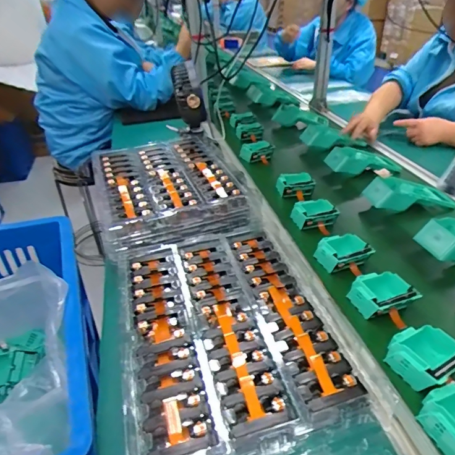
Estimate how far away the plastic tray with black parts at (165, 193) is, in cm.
74.5
